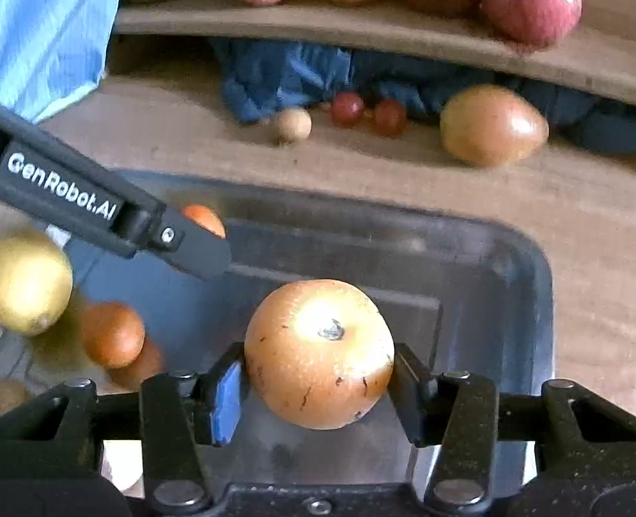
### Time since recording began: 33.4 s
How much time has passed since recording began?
33.4 seconds

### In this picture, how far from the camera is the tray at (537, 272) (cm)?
It's roughly 22.1 centimetres from the lens.

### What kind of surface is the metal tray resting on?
A wooden surface

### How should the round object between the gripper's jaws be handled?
Hold it gently but securely around its sides so that it isn't bruised and doesn't roll away.

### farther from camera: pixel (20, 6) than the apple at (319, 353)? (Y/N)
Y

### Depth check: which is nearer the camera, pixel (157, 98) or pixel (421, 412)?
Closer: pixel (421, 412)

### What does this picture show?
A black gripper is around a round, tan-orange fruit-like object over a metal tray, with more round produce on the tray and on the wooden surfaces behind it.

